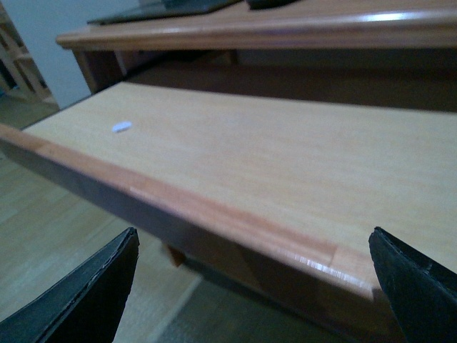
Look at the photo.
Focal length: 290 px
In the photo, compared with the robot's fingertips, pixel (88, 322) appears lower.
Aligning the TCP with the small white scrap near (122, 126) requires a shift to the left.
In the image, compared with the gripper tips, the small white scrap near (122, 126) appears higher.
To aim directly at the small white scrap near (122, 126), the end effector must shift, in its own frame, down.
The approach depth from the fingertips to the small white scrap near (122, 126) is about 26 cm.
